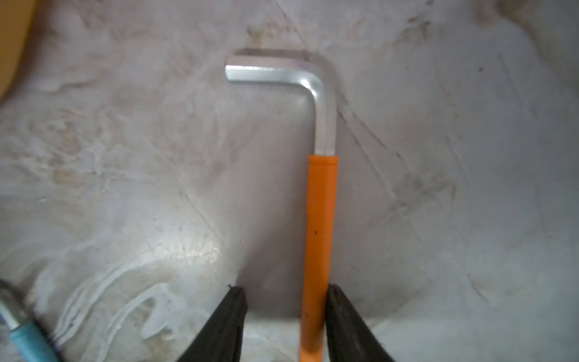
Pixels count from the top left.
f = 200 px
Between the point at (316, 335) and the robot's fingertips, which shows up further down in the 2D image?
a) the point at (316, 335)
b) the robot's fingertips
a
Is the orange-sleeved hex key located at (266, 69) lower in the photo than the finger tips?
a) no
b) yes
a
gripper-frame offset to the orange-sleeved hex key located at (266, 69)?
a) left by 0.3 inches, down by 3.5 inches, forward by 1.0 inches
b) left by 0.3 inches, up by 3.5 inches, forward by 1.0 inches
b
